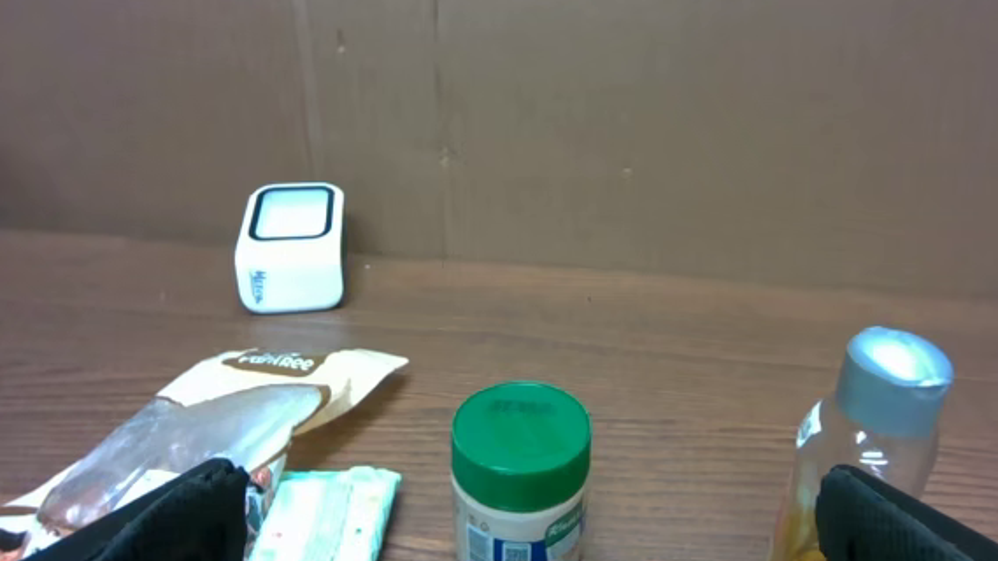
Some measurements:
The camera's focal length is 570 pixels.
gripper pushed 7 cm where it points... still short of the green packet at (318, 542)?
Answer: Yes.
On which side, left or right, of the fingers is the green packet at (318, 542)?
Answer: Left.
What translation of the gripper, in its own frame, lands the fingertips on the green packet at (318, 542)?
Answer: Left 11.0 cm / down 15.5 cm / forward 12.3 cm.
